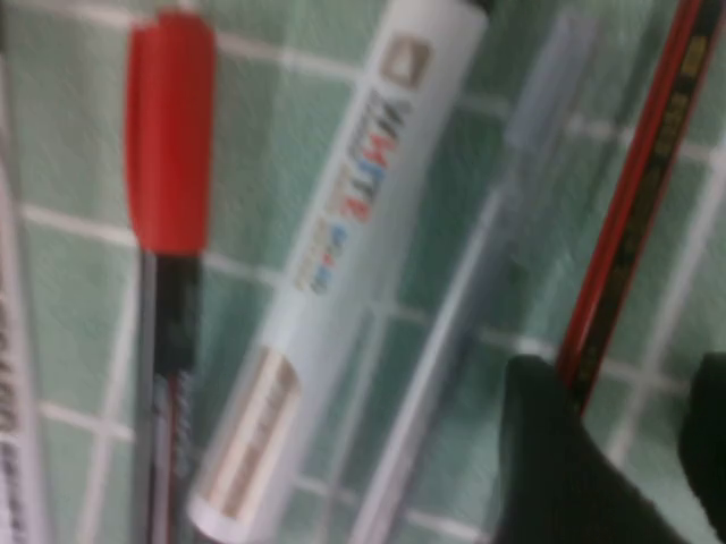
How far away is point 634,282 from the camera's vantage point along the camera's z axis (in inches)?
5.03

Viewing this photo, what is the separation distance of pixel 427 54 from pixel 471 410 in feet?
0.23

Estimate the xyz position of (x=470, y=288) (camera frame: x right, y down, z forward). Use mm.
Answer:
(23, 2, 133)

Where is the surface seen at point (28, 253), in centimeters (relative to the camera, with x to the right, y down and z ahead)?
(-6.8, -0.6, 14.6)

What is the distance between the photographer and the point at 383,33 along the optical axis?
12.0 centimetres

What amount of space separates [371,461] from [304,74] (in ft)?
0.26

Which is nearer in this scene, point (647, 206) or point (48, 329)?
point (647, 206)

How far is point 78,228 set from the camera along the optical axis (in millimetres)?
143

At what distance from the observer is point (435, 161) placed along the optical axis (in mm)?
129

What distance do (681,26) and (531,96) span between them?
26 mm

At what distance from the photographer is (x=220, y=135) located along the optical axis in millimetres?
136

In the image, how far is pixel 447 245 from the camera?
13.2 centimetres

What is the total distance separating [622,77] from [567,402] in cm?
6.8

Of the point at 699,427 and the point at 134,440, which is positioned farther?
the point at 134,440

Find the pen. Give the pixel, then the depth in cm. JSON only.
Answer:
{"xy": [635, 217], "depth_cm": 12.0}

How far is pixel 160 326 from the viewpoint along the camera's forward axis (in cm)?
13.6

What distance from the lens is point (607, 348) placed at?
13.0 centimetres
